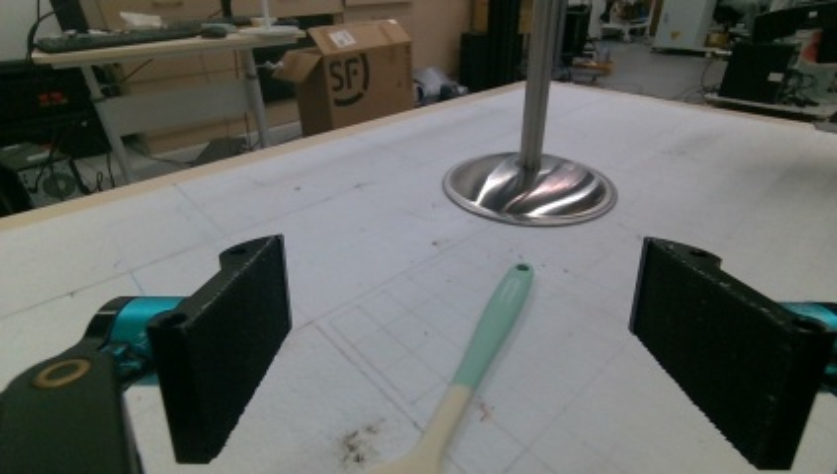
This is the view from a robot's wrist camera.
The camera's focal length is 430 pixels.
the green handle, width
17 mm

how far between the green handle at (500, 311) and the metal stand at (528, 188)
153 mm

